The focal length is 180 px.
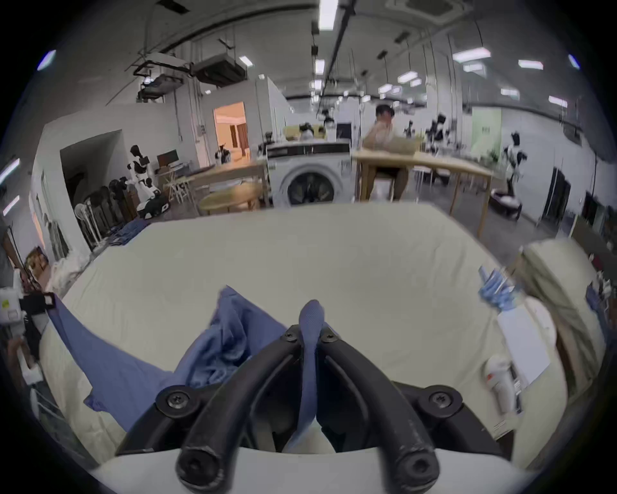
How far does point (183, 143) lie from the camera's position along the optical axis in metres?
4.297

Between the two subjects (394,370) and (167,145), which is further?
(167,145)

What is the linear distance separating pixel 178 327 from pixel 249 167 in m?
1.175

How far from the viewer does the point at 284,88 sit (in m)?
5.379

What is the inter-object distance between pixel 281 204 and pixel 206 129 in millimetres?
5881

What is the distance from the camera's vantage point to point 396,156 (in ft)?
4.070

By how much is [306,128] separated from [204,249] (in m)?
5.865

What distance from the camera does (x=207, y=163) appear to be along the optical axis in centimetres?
518.6

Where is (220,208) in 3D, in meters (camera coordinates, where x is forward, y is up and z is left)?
(1.425, 0.330, 0.753)

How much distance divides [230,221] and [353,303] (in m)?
0.681

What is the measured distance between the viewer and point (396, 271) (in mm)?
449

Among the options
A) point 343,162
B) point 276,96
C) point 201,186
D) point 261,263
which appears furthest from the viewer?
point 276,96

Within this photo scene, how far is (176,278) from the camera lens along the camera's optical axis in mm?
478

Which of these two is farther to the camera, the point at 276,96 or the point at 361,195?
the point at 276,96

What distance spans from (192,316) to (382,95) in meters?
8.815

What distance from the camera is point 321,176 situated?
124.6cm

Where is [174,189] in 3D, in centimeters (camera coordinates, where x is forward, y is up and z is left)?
(353.3, 139.4, 326.6)

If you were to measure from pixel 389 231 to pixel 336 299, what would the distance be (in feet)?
1.232

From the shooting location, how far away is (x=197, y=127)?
14.093ft

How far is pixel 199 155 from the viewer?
4.732m

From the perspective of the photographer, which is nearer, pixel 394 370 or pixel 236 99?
pixel 394 370

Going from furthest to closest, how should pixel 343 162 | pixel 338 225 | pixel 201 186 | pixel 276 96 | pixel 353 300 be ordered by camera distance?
pixel 276 96, pixel 201 186, pixel 343 162, pixel 338 225, pixel 353 300

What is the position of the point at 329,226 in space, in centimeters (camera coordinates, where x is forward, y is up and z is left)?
(68.1, 7.6, -7.9)
